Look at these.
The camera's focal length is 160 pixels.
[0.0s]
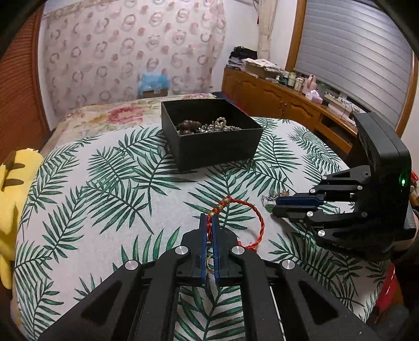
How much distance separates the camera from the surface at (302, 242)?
Somewhere near 16.0 centimetres.
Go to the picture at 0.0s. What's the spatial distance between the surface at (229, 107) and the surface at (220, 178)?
About 15.3 centimetres.
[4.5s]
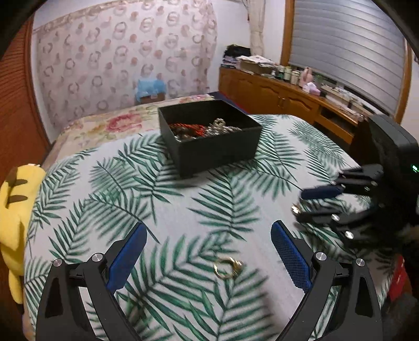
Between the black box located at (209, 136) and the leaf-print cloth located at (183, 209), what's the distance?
Somewhere around 9.0 centimetres.
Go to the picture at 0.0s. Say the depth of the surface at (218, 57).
Depth: 174.3 centimetres.
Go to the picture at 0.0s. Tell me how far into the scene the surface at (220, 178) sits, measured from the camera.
That's 21.7 centimetres.
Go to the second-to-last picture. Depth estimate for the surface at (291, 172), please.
It's roughly 24.9 centimetres from the lens.
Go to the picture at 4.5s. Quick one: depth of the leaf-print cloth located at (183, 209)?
The leaf-print cloth located at (183, 209) sits about 17.9 centimetres away.
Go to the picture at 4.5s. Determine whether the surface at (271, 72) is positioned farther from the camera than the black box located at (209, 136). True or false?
True.
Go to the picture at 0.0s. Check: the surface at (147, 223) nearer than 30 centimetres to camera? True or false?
True.
